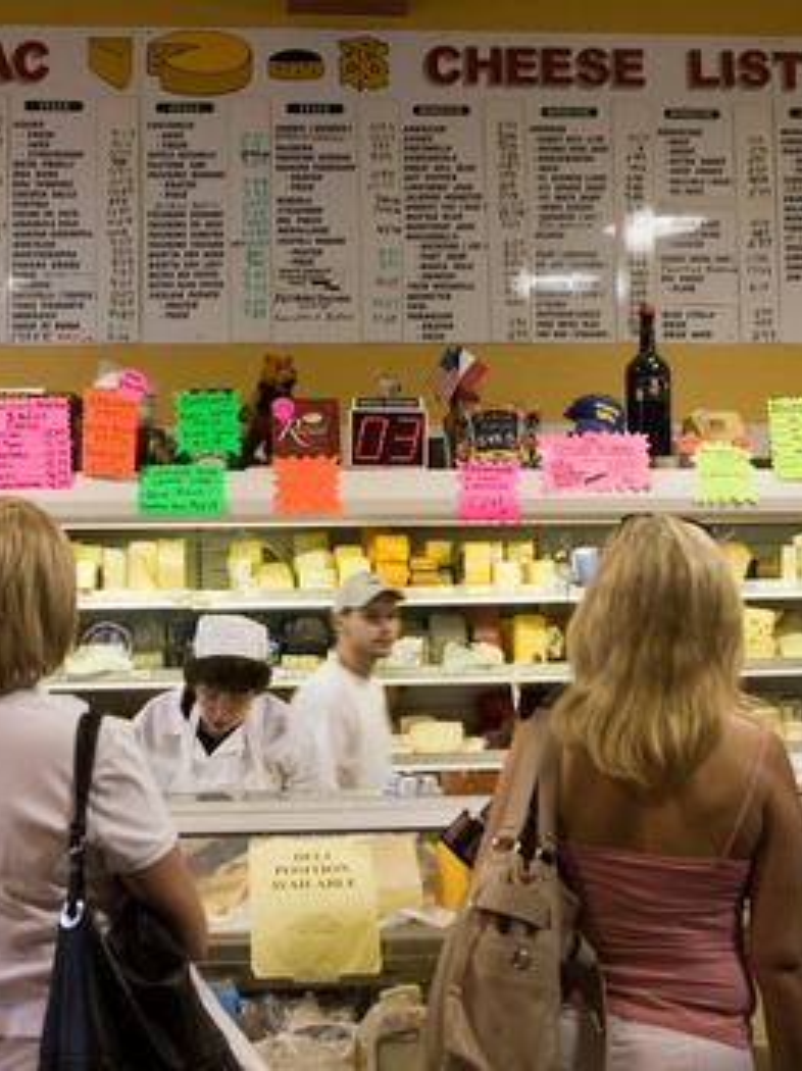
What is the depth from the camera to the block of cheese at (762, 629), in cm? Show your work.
Edges: (760, 607), (759, 659)
Real span parallel to the image plane: about 20.1 cm
Span in pixels = sqrt((760 - 759)^2 + (659 - 607)^2) = 52 px
Focal length: about 1350 px
Distance from the camera = focal length * real span / span in pixels = 1350 * 20.1 / 52 = 521.8 cm
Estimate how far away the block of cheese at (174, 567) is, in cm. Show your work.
Edges: (172, 538), (172, 590)
Real span parallel to the image plane: about 19.5 cm
Span in pixels = 590 - 538 = 52 px
Distance from the camera = focal length * real span / span in pixels = 1350 * 19.5 / 52 = 506.2 cm
